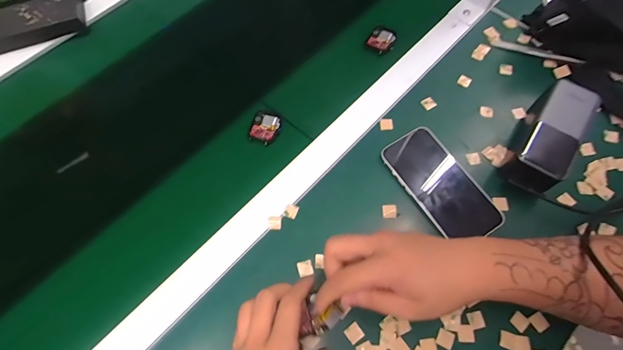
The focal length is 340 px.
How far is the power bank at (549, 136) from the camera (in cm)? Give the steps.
Edge pixels: (575, 83), (523, 188)
Real size across the view ≈ 13.6 cm
Apparent size = √((575 − 523)² + (188 − 83)²) = 117 px
Depth = focal length × real size / apparent size = 340 × 13.6 / 117 = 39.5 cm
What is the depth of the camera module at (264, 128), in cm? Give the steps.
Edge pixels: (277, 114), (264, 145)
Real size across the view ≈ 4.2 cm
Apparent size = √((277 − 264)² + (145 − 114)²) = 34 px
Depth = focal length × real size / apparent size = 340 × 4.2 / 34 = 42.0 cm
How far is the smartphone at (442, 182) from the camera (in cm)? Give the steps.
Edge pixels: (404, 135), (486, 235)
Real size across the view ≈ 15.1 cm
Apparent size = √((486 − 404)² + (235 − 135)²) = 129 px
Depth = focal length × real size / apparent size = 340 × 15.1 / 129 = 39.8 cm
